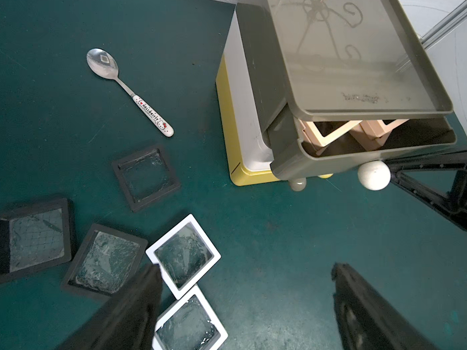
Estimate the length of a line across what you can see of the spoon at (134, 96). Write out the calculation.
Actual size ~ 17.5 cm
Endpoints: (89, 50), (172, 134)
Size in pixels = sqrt((172 - 89)**2 + (134 - 50)**2) = 118 px
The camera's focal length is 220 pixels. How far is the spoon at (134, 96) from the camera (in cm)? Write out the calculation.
Distance from the camera = focal length * actual size / size in pixels = 220 * 17.5 / 118 = 32.6 cm
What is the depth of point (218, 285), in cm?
30.1
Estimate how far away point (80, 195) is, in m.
0.289
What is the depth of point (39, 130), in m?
0.298
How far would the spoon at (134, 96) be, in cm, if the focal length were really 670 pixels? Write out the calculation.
Distance from the camera = focal length * actual size / size in pixels = 670 * 17.5 / 118 = 99.4 cm
